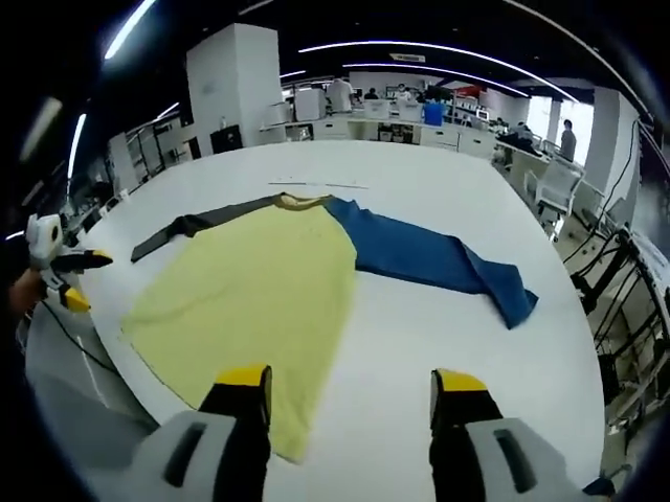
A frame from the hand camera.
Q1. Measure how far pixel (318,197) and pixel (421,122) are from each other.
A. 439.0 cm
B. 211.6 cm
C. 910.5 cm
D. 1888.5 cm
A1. B. 211.6 cm

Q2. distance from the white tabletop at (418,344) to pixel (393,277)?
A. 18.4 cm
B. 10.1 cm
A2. B. 10.1 cm

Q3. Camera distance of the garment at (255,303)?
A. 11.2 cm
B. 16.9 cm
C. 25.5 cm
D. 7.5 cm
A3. C. 25.5 cm

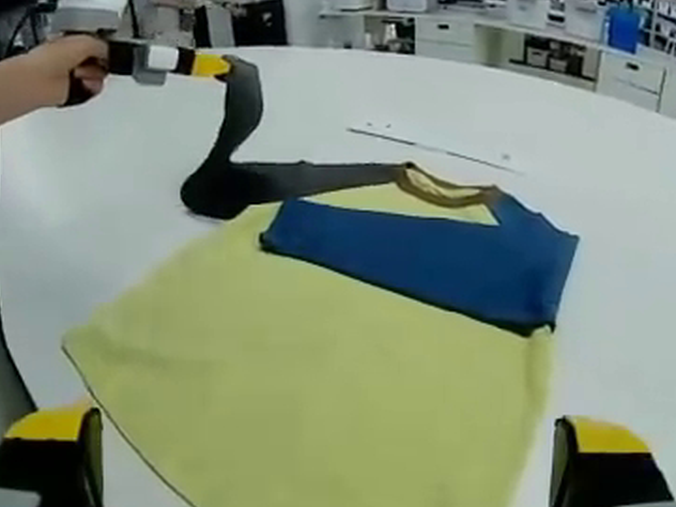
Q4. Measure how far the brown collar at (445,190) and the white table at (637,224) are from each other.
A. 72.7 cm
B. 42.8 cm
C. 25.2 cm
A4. C. 25.2 cm

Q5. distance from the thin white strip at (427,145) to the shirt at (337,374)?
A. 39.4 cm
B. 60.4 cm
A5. A. 39.4 cm

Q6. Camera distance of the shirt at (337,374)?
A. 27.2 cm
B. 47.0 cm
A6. A. 27.2 cm

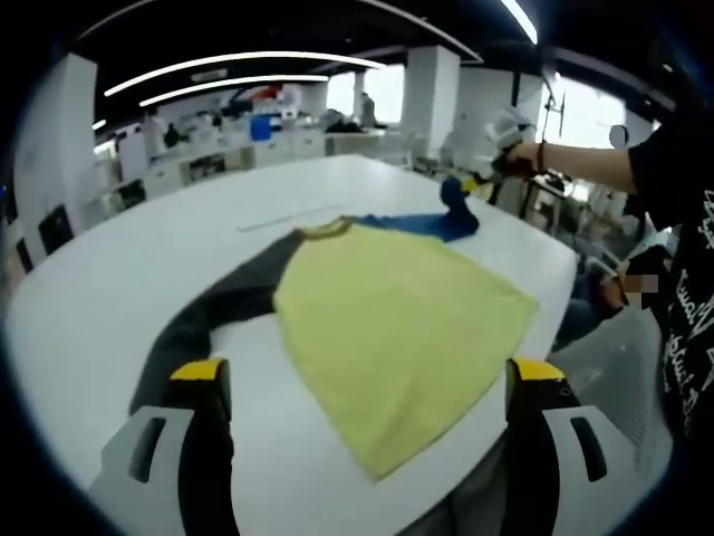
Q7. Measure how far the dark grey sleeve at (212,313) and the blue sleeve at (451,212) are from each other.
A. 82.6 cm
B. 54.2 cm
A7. B. 54.2 cm

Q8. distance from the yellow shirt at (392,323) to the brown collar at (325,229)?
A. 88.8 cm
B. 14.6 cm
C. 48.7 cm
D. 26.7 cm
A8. D. 26.7 cm

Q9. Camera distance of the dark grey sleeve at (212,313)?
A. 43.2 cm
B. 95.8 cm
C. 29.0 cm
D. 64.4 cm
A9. C. 29.0 cm

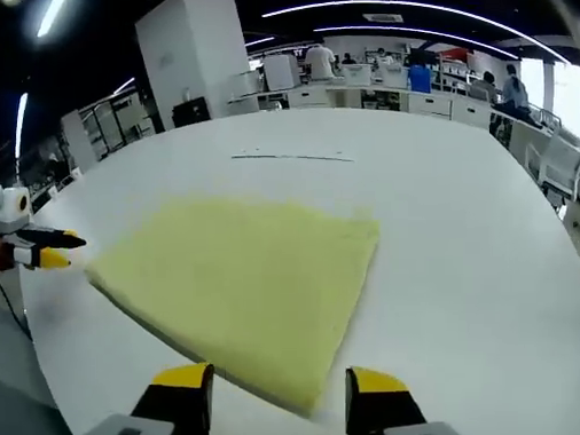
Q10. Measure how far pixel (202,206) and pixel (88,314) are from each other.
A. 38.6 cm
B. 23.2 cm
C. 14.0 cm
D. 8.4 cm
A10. B. 23.2 cm

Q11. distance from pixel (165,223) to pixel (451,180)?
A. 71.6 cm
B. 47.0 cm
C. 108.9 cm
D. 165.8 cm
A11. B. 47.0 cm

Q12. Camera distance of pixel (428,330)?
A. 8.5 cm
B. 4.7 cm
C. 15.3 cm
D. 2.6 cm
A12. C. 15.3 cm

